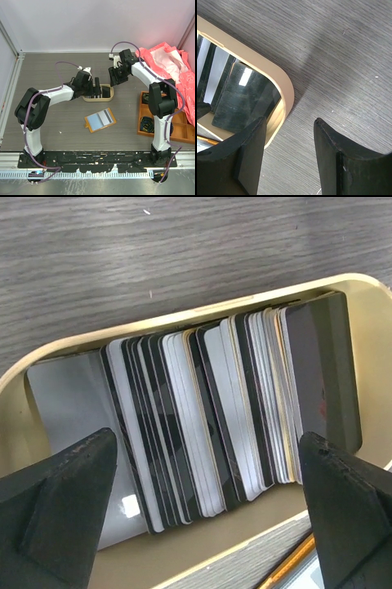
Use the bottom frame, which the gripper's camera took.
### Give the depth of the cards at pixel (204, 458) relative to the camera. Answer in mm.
The camera is 156mm from the cards at pixel (204, 458).

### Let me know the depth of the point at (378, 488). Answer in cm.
Close to 8.2cm.

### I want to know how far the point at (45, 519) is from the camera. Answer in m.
Close to 0.087m.

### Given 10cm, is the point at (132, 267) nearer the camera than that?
no

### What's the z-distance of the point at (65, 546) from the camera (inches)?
The camera is 3.9in from the point at (65, 546).

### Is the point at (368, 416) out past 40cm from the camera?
no

